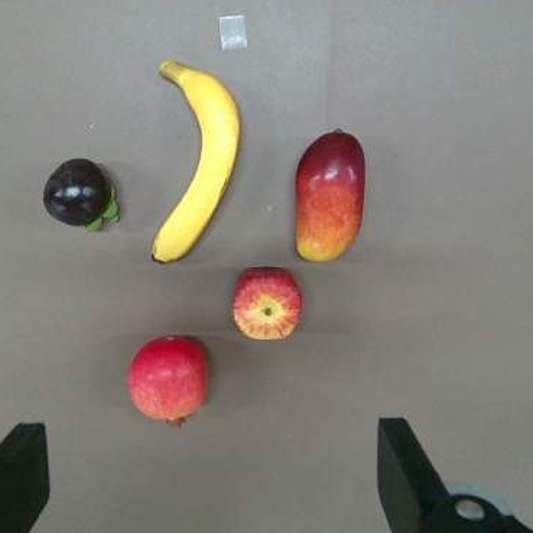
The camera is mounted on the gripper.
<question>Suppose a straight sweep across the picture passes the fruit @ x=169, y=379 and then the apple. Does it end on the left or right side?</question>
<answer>Right</answer>
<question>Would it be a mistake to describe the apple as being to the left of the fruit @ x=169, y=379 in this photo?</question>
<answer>Yes</answer>
